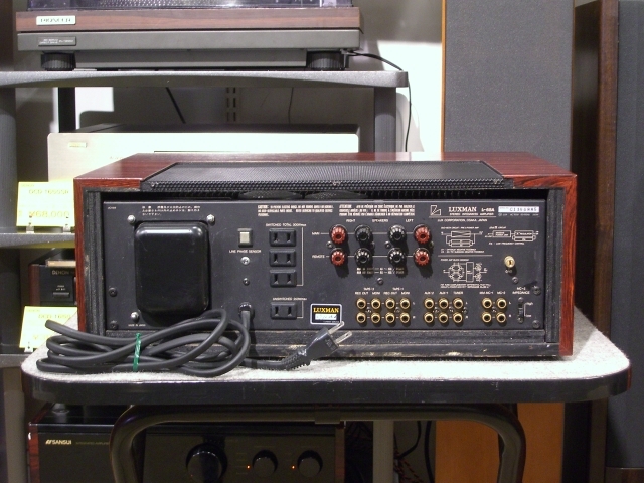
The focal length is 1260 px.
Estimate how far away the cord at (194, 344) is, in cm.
122.2
